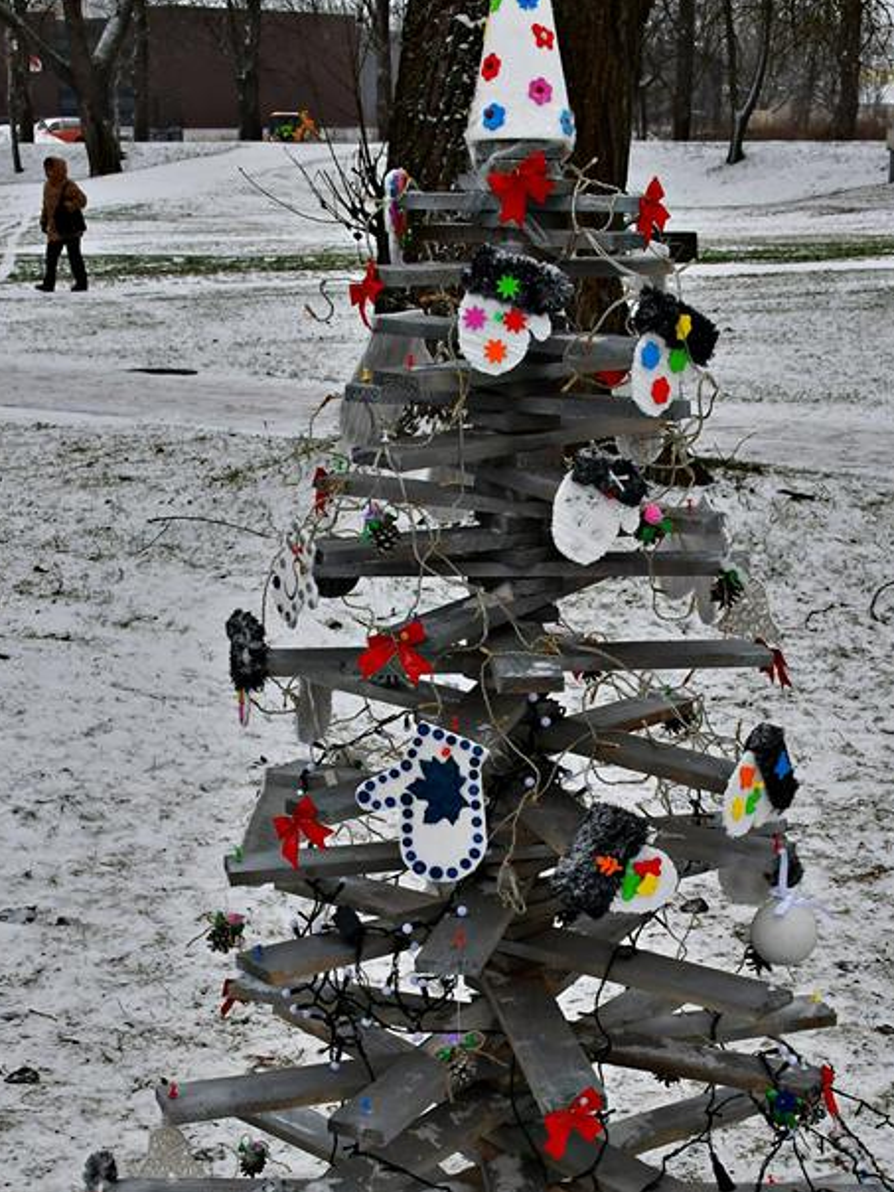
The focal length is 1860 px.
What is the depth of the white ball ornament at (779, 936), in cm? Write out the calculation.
Edge pixels: (788, 895), (787, 968)
Actual size: about 12.6 cm
Size in pixels = sqrt((788 - 787)^2 + (968 - 895)^2) = 73 px
Depth = focal length * actual size / size in pixels = 1860 * 12.6 / 73 = 321.0 cm
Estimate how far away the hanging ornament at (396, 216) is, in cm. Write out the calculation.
Edge pixels: (397, 167), (397, 263)
Actual size: about 16.1 cm
Size in pixels = 263 - 167 = 96 px
Depth = focal length * actual size / size in pixels = 1860 * 16.1 / 96 = 311.9 cm
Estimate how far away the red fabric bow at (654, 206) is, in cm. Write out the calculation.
Edge pixels: (655, 176), (646, 244)
Actual size: about 11.4 cm
Size in pixels = sqrt((655 - 646)^2 + (244 - 176)^2) = 69 px
Depth = focal length * actual size / size in pixels = 1860 * 11.4 / 69 = 307.3 cm
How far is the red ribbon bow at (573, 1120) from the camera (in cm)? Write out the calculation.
Edge pixels: (544, 1139), (603, 1110)
Actual size: about 10.5 cm
Size in pixels = sqrt((603 - 544)^2 + (1139 - 1110)^2) = 66 px
Depth = focal length * actual size / size in pixels = 1860 * 10.5 / 66 = 295.9 cm
